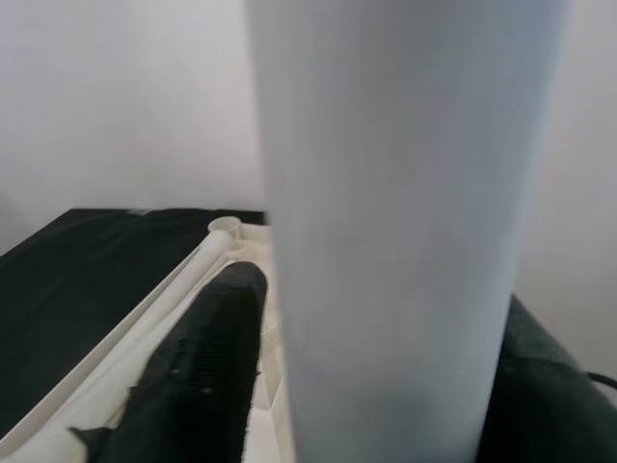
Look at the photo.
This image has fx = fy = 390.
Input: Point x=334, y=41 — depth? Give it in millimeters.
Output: approximately 46 millimetres
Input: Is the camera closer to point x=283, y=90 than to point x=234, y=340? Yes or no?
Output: yes
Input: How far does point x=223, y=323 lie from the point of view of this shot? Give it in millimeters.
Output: approximately 72 millimetres
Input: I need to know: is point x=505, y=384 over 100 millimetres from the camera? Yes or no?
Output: no
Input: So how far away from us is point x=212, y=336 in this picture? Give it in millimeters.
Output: approximately 69 millimetres
